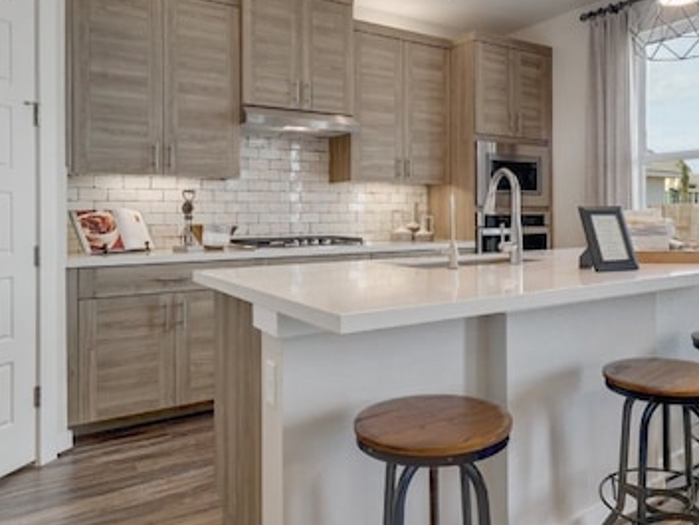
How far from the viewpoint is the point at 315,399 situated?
175cm

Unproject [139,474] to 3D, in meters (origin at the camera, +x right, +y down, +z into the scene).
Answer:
(-0.90, 0.93, 3.02)

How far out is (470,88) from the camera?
15.2 feet

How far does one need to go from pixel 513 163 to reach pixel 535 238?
26.1 inches

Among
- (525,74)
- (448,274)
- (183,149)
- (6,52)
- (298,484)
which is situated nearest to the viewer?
(298,484)

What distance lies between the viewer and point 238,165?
13.3ft

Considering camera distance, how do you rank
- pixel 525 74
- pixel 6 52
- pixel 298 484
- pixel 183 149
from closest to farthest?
1. pixel 298 484
2. pixel 6 52
3. pixel 183 149
4. pixel 525 74

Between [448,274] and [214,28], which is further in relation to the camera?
[214,28]

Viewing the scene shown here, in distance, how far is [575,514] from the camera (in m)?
2.12

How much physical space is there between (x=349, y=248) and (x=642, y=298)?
85.4 inches

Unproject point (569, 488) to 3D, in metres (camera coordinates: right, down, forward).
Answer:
(0.77, 0.79, 2.11)

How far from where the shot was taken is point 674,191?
4.00 meters

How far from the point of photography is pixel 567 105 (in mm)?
4796

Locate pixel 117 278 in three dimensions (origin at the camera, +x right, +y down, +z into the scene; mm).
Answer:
(-1185, 72, 3530)

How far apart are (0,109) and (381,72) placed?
2459mm

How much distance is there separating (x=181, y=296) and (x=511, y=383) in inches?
89.2

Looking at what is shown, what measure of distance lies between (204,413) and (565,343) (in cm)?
248

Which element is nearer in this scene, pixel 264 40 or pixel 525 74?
pixel 264 40

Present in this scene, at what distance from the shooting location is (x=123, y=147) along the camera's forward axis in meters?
3.75

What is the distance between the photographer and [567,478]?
2101 mm

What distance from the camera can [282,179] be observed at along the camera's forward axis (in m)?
4.62

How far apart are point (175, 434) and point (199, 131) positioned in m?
1.75

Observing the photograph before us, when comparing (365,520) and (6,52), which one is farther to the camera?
(6,52)
